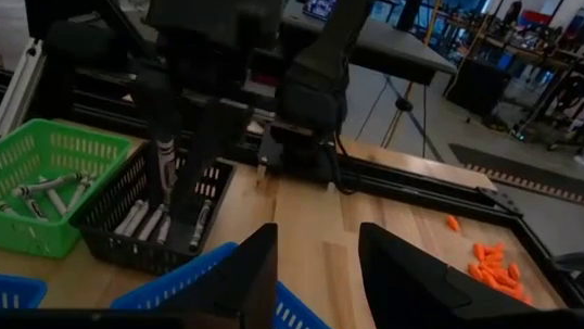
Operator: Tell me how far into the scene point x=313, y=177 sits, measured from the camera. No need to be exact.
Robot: Approximately 521 millimetres
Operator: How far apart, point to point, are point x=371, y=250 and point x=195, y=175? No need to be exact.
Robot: Approximately 157 millimetres
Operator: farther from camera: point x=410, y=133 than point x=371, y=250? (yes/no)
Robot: Yes
